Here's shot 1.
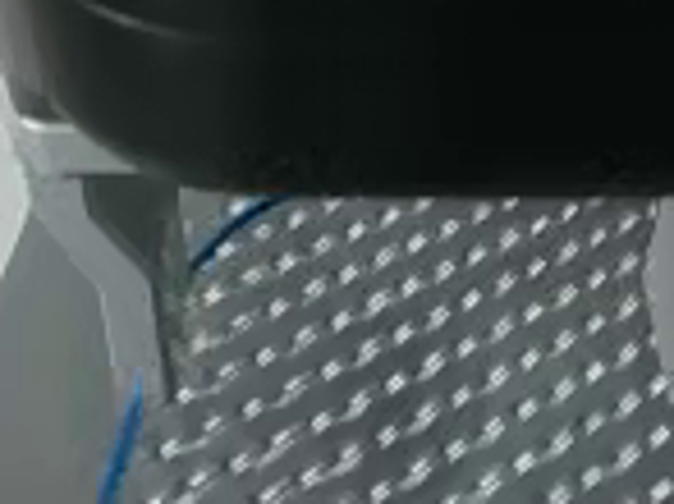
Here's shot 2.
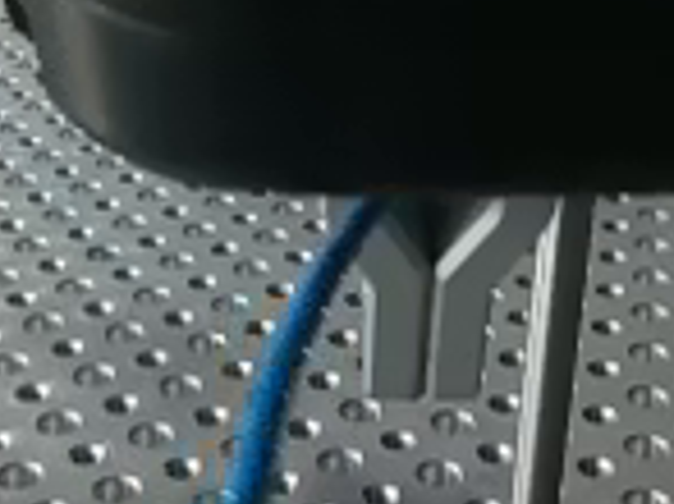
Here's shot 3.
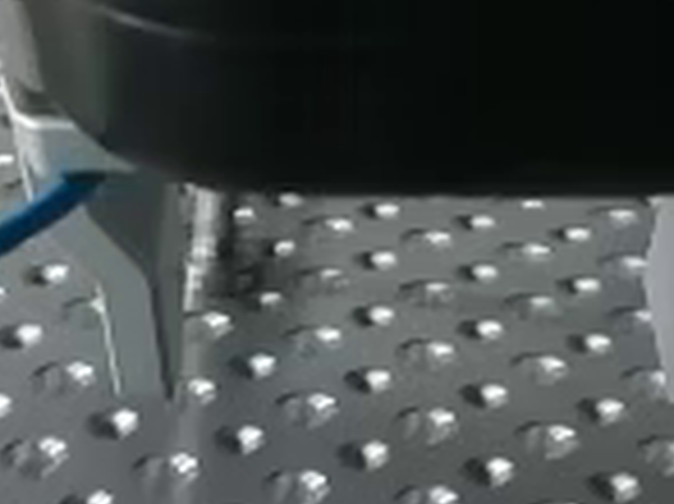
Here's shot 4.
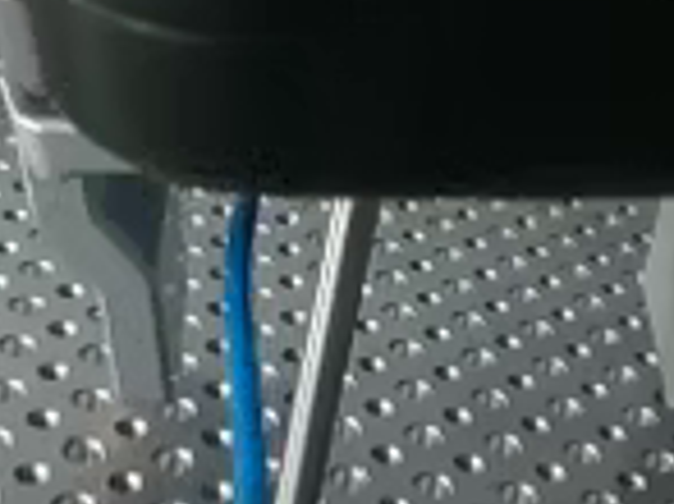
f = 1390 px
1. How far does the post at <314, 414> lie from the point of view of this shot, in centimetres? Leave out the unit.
23.1
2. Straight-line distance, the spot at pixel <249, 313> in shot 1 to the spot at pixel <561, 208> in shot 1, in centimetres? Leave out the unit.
11.9
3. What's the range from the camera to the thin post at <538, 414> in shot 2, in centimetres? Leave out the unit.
21.4
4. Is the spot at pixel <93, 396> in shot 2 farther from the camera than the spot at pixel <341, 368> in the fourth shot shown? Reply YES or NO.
YES
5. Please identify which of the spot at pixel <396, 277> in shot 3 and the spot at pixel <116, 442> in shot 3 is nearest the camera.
spot at pixel <116, 442> in shot 3
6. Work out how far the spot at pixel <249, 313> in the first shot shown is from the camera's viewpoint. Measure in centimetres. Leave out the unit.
42.7
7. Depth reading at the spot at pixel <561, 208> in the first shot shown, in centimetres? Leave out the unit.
47.6
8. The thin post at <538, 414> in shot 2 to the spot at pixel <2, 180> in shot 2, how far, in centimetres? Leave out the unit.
23.4
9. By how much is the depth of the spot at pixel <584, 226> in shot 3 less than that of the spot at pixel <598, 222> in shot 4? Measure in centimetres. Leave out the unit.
17.8
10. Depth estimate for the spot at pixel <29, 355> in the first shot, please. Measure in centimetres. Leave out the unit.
40.6
